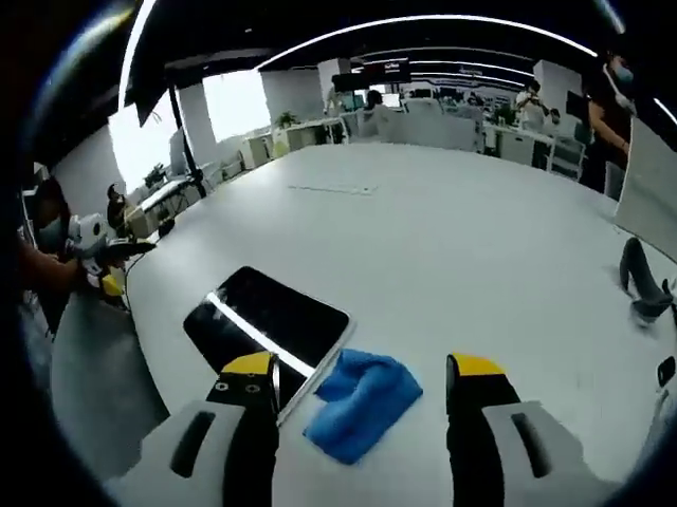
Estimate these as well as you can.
Input: What's the depth to the counter located at 444,243? In m, please.
Output: 0.35 meters.
Input: What's the depth to the point at 391,147? In m, please.
Output: 0.99 meters.
Input: What's the depth to the point at 269,174? In m, please.
Output: 0.84 meters.
